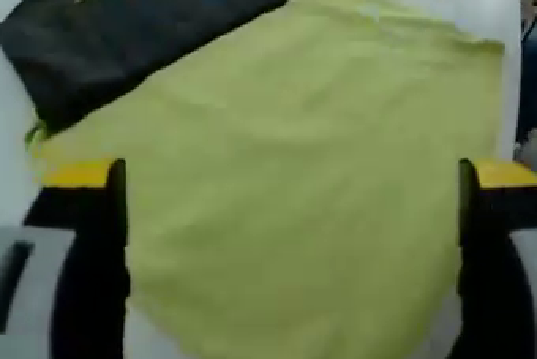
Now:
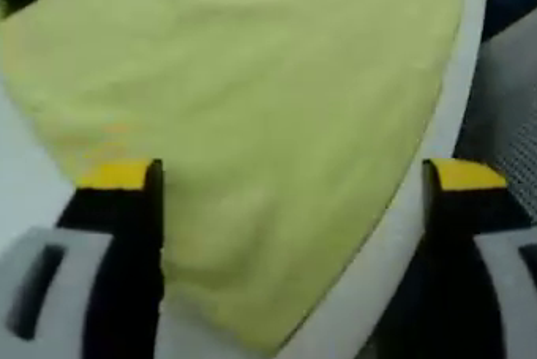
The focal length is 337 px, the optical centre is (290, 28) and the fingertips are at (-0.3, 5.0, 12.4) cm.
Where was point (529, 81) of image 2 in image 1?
out of view
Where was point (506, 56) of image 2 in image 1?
out of view
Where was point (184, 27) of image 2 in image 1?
[235, 165]
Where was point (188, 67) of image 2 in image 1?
[249, 212]
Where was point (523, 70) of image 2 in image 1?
out of view
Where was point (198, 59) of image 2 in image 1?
[257, 203]
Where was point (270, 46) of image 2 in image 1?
[325, 186]
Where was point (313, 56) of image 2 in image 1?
[365, 194]
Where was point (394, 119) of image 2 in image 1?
[436, 246]
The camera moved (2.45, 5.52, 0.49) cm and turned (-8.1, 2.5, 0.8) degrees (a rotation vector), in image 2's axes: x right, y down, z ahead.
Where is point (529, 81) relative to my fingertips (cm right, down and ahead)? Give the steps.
Same point in image 1: out of view, so can't triangulate
Depth ≈ 16.6 cm
Right of the camera ≈ 14.6 cm
Down from the camera ≈ 3.2 cm
Offset = (right, down, depth) - fingertips = (14.6, 3.2, 16.6) - (-0.3, 5.0, 12.4) = (14.9, -1.8, 4.2) cm
Between the fingers? no
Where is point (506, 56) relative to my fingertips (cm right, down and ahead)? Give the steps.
Same point in image 1: out of view, so can't triangulate
Depth ≈ 20.4 cm
Right of the camera ≈ 15.4 cm
Down from the camera ≈ 2.0 cm
Offset = (right, down, depth) - fingertips = (15.4, 2.0, 20.4) - (-0.3, 5.0, 12.4) = (15.7, -3.0, 8.0) cm
Between the fingers? no
